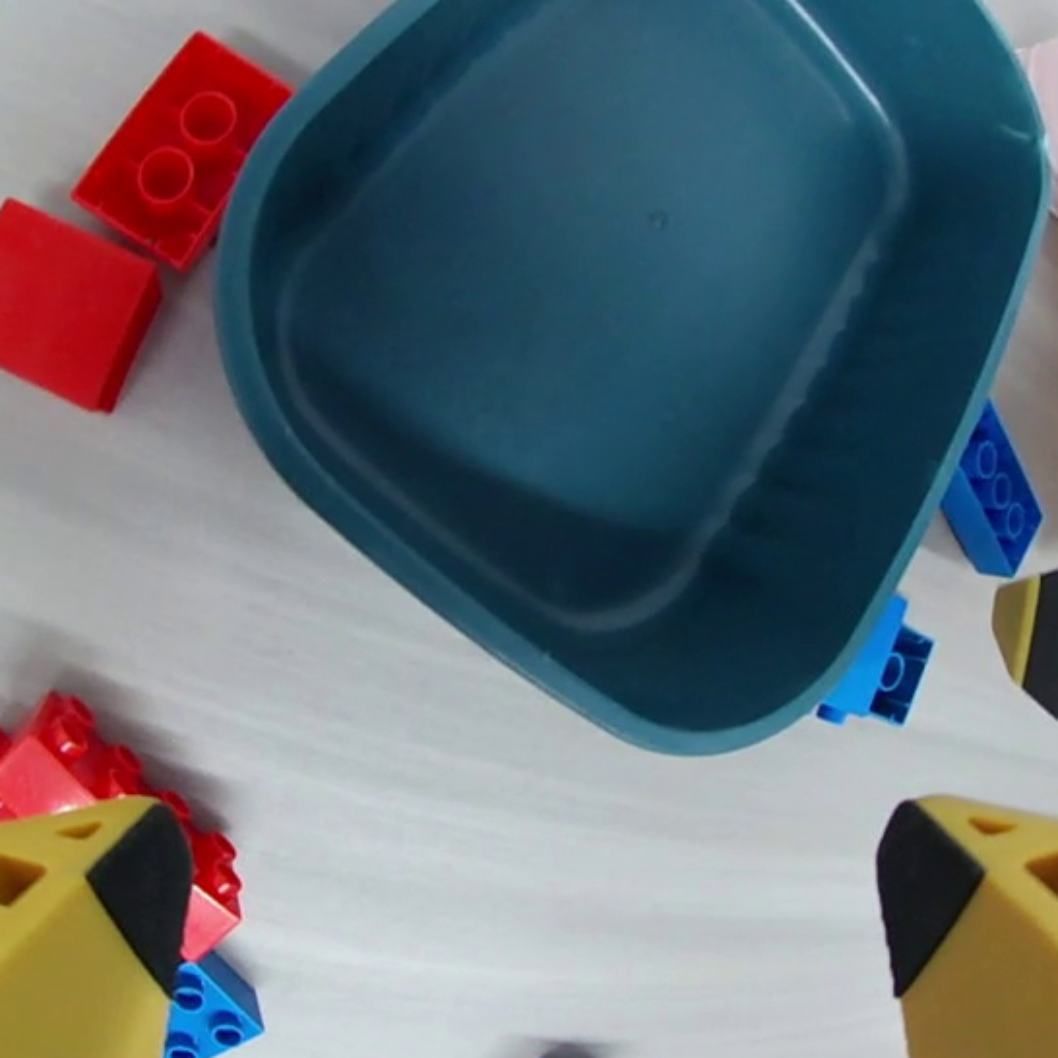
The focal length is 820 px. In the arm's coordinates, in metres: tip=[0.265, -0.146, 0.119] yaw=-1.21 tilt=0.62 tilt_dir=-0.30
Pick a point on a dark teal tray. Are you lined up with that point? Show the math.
Dark teal tray: at (640, 291)
Where the gripper would land if lowered vertically: (326, 674)
Offset right in the image ~ 0.086 m
Offset up in the image ~ 0.101 m
Image right, in the arm's axes = (cos(yaw), sin(yaw)) = (cos(-1.21), sin(-1.21)) = (0.353, -0.936)
Image up, in the arm's axes = (-sin(yaw), cos(yaw)) = (0.936, 0.353)
Move = offset right * image right + offset up * image up = 0.086 * (0.353, -0.936) + 0.101 * (0.936, 0.353) = (0.125, -0.045) m
Target = tip + move = (0.265, -0.146) + (0.125, -0.045) = (0.390, -0.191) m
Distance to move = sqrt(0.125**2 + (-0.045)**2) = 0.133 m
Lined up (within 0.02 m)? 0.133 >= 0.02, so no
